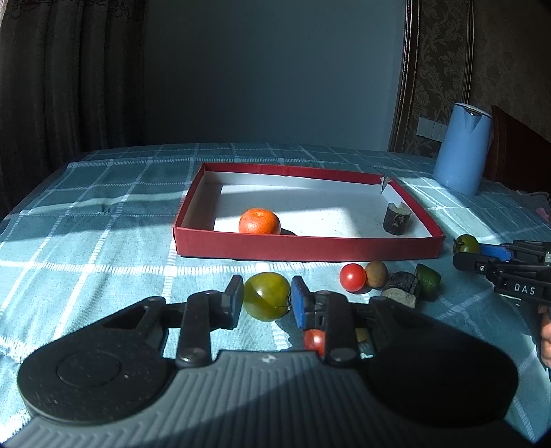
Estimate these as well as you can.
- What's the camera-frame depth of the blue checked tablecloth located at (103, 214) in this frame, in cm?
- about 30.1 centimetres
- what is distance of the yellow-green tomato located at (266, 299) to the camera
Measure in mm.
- about 150 millimetres
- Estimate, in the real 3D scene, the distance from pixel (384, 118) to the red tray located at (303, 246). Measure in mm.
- about 1100 millimetres
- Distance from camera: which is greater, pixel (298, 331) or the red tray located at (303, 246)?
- the red tray located at (303, 246)
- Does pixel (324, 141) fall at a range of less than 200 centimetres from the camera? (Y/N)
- Y
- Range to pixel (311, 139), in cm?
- about 116.8 centimetres
